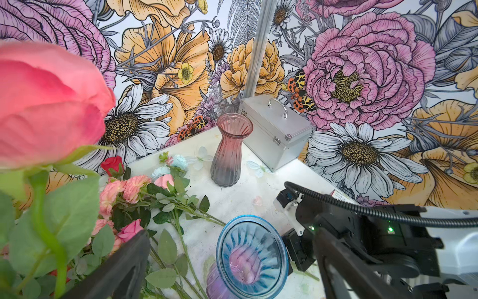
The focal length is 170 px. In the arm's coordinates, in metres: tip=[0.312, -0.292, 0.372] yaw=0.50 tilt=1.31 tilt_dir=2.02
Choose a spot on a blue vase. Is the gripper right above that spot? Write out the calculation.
Blue vase: pixel (261, 241)
Spot straight below the gripper: below the picture
Error right in the picture: about 0.074 m
Error up in the picture: about 0.065 m
Picture right, in the arm's axes = (cos(yaw), sin(yaw)) = (cos(0.50), sin(0.50)) = (0.878, 0.479)
Picture up, in the arm's axes = (-sin(yaw), cos(yaw)) = (-0.479, 0.878)
Move = error right * picture right + error up * picture up = 0.074 * (0.878, 0.479) + 0.065 * (-0.479, 0.878) = (0.034, 0.093) m
Goal = tip + move = (0.312, -0.292) + (0.034, 0.093) = (0.346, -0.199) m
Length of the move = sqrt(0.034^2 + 0.093^2) = 0.099 m
Lined up (within 0.02 m)? 0.099 >= 0.02, so no
